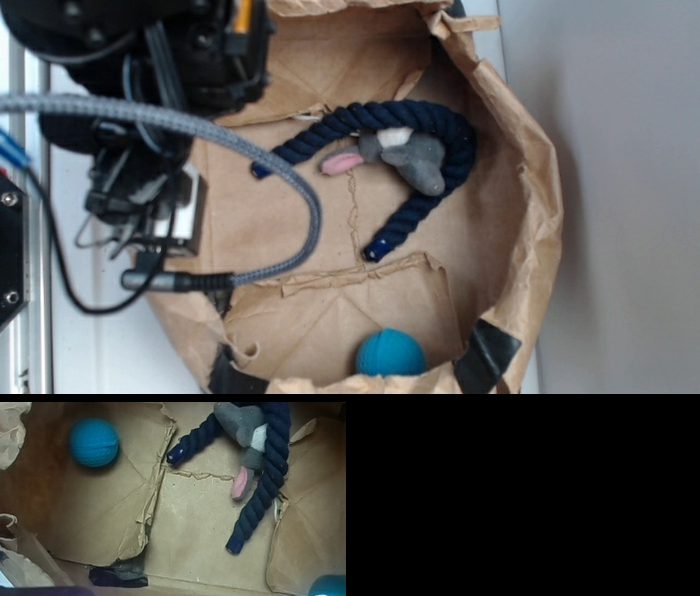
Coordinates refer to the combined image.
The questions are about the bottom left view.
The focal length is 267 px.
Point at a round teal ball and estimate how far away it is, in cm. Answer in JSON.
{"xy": [93, 441], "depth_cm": 20.7}
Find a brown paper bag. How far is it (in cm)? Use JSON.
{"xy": [210, 553], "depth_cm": 22.6}
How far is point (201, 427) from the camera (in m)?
0.23
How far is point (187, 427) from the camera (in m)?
0.24
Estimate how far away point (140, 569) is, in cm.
22.7
